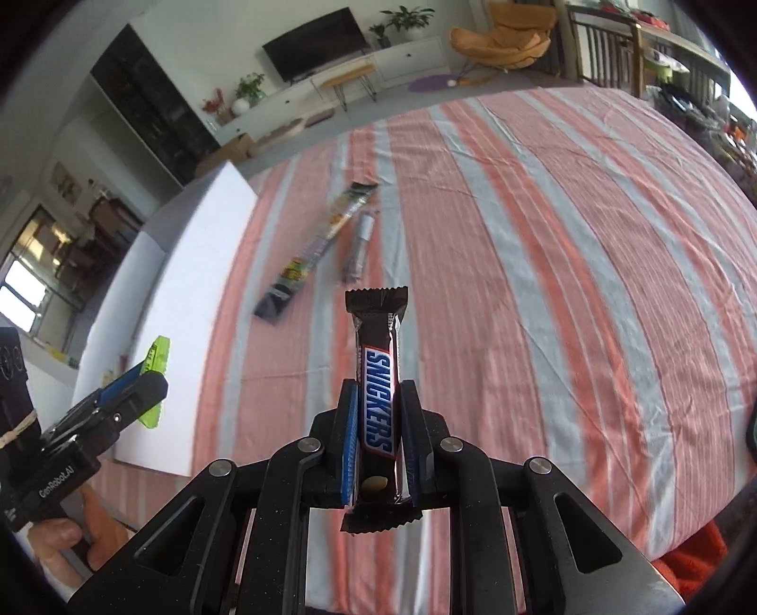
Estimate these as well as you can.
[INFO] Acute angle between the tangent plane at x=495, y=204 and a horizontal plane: 0°
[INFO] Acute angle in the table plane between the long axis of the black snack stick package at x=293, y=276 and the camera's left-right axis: 57°
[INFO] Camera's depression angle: 52°
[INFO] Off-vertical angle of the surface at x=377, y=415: 72°
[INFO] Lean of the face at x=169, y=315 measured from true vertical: 3°
